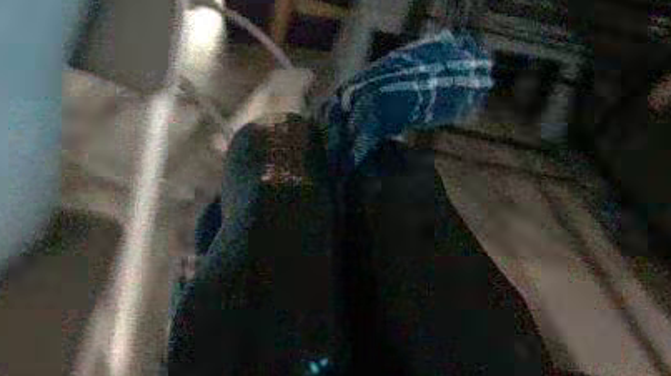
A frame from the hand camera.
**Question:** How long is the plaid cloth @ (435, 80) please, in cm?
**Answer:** 2.3

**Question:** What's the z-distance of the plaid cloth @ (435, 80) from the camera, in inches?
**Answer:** 3.3

